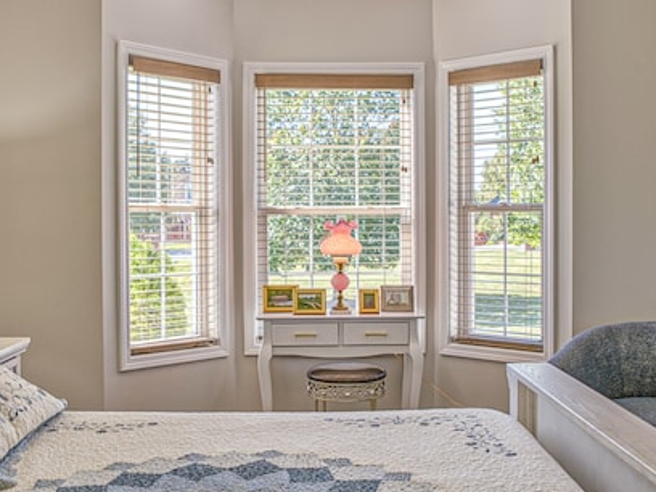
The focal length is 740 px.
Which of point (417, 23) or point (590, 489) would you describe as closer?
point (590, 489)

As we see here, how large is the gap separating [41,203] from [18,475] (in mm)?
2104

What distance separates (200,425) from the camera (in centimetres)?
213

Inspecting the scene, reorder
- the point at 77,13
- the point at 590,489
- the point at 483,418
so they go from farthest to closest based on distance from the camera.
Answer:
the point at 77,13, the point at 483,418, the point at 590,489

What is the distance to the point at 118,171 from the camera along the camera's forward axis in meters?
3.67

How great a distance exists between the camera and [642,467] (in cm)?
146

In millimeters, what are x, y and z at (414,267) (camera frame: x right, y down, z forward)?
(489, 122, 4189)

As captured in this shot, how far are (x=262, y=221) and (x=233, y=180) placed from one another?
28cm

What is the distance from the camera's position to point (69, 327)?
11.9ft

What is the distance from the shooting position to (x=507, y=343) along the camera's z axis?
156 inches

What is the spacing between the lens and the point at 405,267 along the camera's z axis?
4.21m

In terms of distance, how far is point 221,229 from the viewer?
4.06 meters

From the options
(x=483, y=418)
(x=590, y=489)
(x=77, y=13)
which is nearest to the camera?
(x=590, y=489)

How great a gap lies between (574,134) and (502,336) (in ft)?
3.74

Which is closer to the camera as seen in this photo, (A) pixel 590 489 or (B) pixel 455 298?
(A) pixel 590 489

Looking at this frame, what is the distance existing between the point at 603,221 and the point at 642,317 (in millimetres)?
518

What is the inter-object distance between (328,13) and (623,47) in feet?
5.21

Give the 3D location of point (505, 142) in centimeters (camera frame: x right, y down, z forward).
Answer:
(96, -56, 395)

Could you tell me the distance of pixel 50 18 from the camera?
3.57m

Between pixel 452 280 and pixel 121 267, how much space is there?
178cm

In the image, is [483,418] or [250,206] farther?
[250,206]

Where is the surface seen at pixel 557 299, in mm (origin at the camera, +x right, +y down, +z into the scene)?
(1173, 275, 3768)

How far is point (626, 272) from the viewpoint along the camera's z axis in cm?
367
